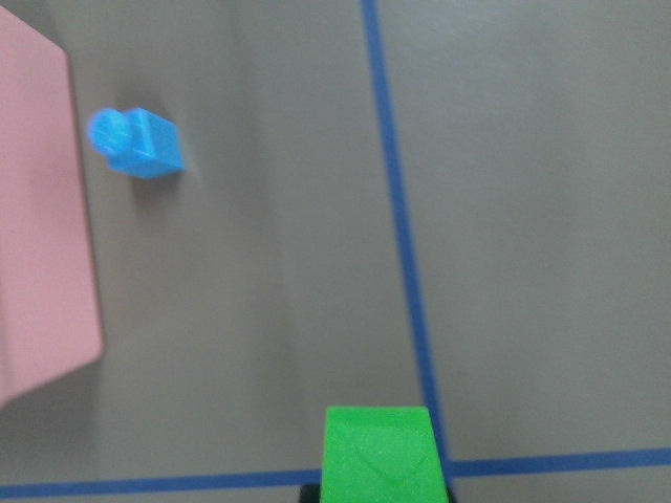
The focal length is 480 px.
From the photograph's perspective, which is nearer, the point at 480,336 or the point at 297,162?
the point at 480,336

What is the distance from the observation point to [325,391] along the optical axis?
0.307 meters

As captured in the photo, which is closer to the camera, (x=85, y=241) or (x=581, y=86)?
(x=581, y=86)

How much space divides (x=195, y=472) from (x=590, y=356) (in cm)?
25.9

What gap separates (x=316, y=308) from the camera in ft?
1.013

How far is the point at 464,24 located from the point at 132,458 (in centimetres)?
35.8

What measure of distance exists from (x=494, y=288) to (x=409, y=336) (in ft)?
0.191

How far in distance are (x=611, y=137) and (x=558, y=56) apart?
57 millimetres

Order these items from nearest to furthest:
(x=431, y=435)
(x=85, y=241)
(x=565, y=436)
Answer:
(x=431, y=435), (x=565, y=436), (x=85, y=241)

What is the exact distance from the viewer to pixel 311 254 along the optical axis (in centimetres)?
30.9

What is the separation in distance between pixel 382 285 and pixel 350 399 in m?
0.074

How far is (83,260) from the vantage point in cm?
33.8

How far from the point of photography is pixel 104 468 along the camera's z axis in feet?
1.110

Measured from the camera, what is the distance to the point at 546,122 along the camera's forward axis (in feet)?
0.924

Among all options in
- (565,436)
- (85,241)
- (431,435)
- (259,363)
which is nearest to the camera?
(431,435)

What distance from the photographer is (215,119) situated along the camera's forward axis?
324 millimetres

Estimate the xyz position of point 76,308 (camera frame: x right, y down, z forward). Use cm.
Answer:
(-17.6, 4.0, 32.7)

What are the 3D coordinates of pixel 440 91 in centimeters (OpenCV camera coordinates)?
(6.3, -9.6, 29.5)

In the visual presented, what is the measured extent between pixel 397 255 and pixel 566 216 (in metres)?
0.099

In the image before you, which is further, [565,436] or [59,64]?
[59,64]

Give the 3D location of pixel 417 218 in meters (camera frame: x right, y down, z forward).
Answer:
(0.049, -0.019, 0.296)

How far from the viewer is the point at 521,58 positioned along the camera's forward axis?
285mm

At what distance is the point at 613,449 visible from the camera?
0.273m
